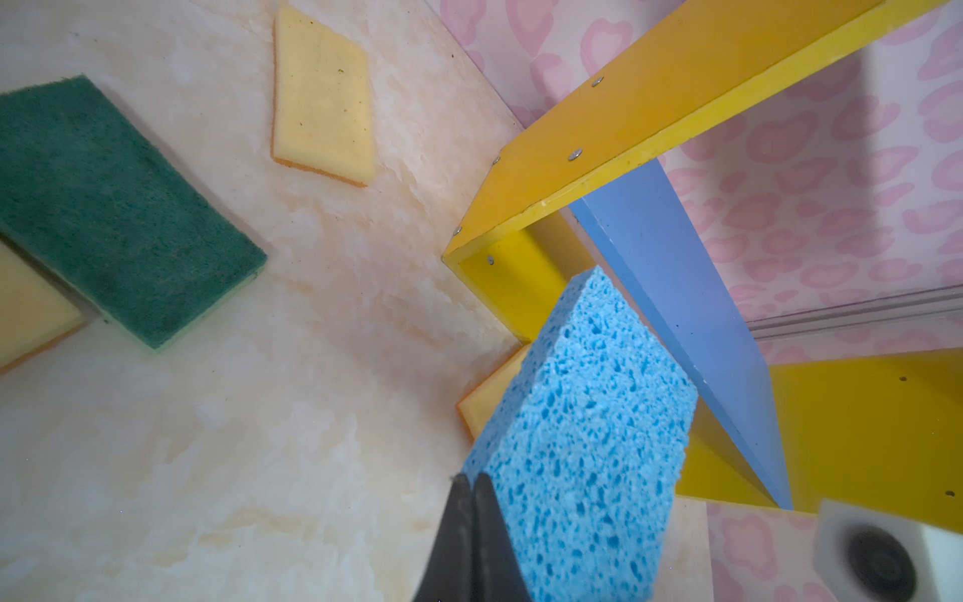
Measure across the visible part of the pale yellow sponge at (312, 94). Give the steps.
Actual size ~ 7.3 cm
Edge pixels: (274, 93), (369, 96)
Apparent size = sqrt((369 - 274)**2 + (96 - 93)**2) = 95 px
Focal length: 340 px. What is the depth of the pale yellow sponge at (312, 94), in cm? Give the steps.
Distance from the camera = focal length * actual size / apparent size = 340 * 7.3 / 95 = 26.1 cm
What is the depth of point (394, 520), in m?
0.237
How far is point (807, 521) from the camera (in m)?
0.552
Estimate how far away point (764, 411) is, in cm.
43.7
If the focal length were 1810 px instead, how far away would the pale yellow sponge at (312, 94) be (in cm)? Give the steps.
Distance from the camera = focal length * actual size / apparent size = 1810 * 7.3 / 95 = 139.1 cm
